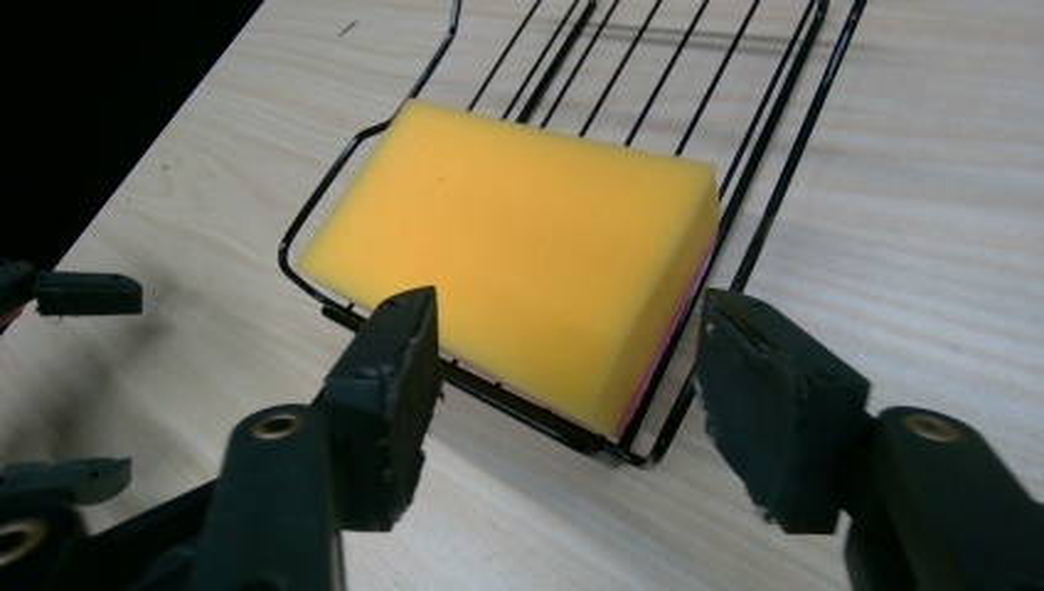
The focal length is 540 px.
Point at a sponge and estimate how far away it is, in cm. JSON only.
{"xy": [552, 227], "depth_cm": 14.0}
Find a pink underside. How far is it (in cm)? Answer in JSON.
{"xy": [700, 269], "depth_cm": 14.4}
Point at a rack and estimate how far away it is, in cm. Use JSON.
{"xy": [685, 50], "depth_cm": 23.0}
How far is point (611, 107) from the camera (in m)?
0.233
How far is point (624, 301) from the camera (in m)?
0.126
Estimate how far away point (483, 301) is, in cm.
13.9
